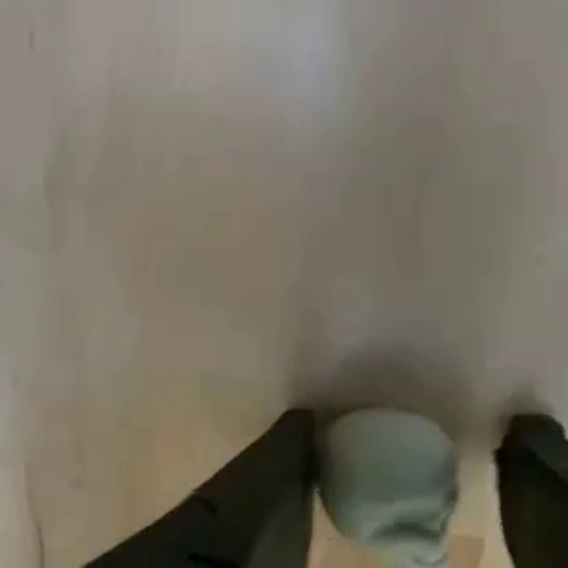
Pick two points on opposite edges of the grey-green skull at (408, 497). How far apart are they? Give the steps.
Physical span ≈ 2.1 cm
Endpoints: (321, 497), (457, 497)
Span in the image = 457 - 321 = 136 px
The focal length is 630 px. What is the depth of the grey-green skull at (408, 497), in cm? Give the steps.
Distance from the camera = focal length × physical span / span in the image = 630 × 2.1 / 136 = 9.7 cm
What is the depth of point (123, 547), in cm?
6.2
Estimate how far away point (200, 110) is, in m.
0.080
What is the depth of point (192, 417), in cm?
10.4
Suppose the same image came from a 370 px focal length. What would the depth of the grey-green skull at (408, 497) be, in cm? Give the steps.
Distance from the camera = focal length × physical span / span in the image = 370 × 2.1 / 136 = 5.7 cm
